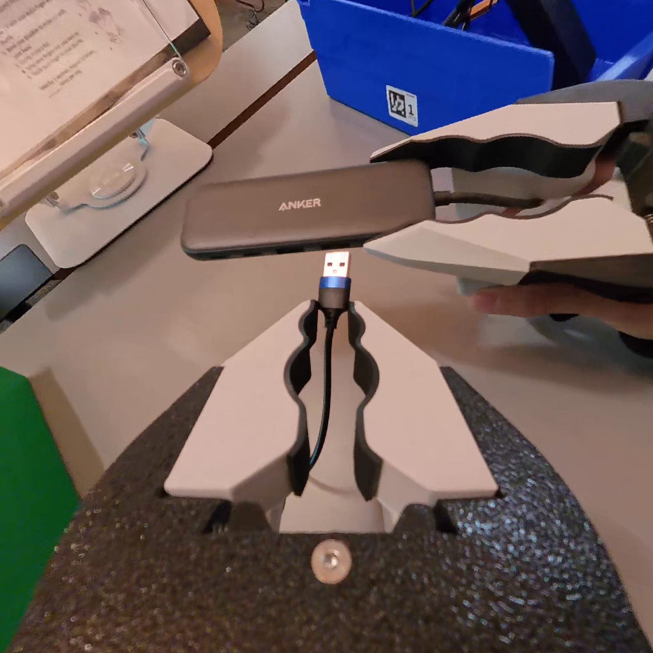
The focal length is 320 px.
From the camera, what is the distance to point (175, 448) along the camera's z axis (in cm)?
7.2

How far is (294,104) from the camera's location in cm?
42.8

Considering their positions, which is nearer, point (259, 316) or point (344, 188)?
point (344, 188)

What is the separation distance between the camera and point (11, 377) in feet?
0.952

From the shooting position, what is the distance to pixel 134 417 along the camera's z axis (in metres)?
0.267

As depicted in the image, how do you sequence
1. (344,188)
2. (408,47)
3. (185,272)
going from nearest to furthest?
1. (344,188)
2. (408,47)
3. (185,272)

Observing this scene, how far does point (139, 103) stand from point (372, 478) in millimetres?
358

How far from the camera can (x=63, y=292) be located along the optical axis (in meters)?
0.358

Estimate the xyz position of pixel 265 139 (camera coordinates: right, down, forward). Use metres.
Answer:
(-0.074, -0.226, 0.408)

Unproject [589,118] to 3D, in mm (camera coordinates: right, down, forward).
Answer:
(109, -86, 136)

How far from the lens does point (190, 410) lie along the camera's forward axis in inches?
3.19

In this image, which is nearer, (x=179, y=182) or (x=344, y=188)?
(x=344, y=188)

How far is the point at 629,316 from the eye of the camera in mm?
145

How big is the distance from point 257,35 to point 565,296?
25.17 inches

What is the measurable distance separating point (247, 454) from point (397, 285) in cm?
22.4

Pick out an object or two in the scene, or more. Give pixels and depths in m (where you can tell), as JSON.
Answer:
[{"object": "black USB cable", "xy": [326, 375]}, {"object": "grey table", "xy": [533, 433]}, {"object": "blue bin", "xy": [428, 48], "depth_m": 0.261}, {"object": "dark grey hub", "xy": [307, 209], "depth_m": 0.152}]

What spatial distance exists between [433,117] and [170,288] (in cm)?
30.0

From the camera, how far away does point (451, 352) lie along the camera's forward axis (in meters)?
0.235
